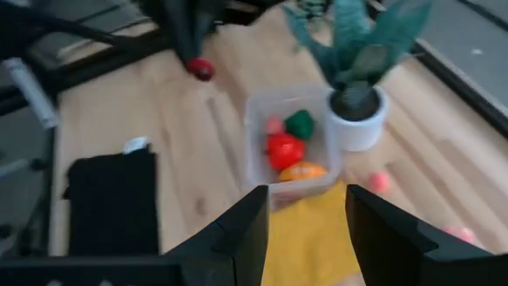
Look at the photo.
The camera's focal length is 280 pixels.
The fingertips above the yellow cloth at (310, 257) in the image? yes
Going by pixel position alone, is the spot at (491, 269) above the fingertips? no
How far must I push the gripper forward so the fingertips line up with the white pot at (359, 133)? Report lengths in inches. ~12.0 in
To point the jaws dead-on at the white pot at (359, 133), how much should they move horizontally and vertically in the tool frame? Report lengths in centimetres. right by 9.9 cm / down by 7.2 cm
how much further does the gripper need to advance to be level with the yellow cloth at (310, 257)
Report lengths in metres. ~0.208 m
